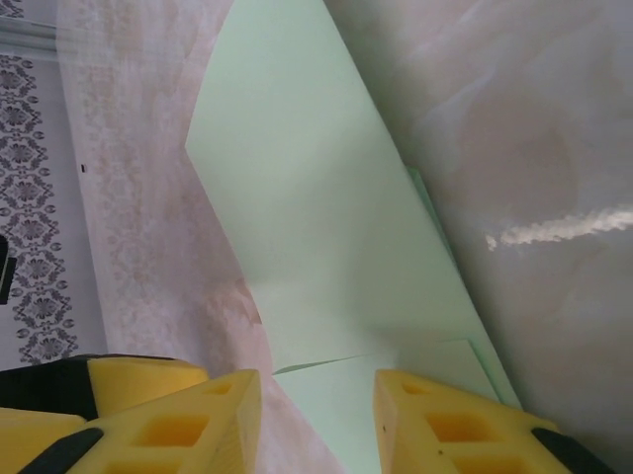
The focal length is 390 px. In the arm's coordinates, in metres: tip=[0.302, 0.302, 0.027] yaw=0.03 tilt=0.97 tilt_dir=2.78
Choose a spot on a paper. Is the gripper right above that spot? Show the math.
Paper: at (350, 274)
Spot straight below the gripper: (376, 366)
Gap right in the image: about -0.009 m
Gap up in the image: about 0.023 m
Image right, in the arm's axes = (cos(yaw), sin(yaw)) = (cos(0.03), sin(0.03)) = (1.000, 0.030)
Image up, in the arm's axes = (-sin(yaw), cos(yaw)) = (-0.030, 1.000)
Move = gap right * image right + gap up * image up = -0.009 * (1.000, 0.030) + 0.023 * (-0.030, 1.000) = (-0.010, 0.023) m
New position = tip + move = (0.302, 0.302) + (-0.010, 0.023) = (0.292, 0.325) m
Length of the move = sqrt((-0.010)^2 + 0.023^2) = 0.025 m
Lined up (within 0.02 m)? 0.025 >= 0.02, so no
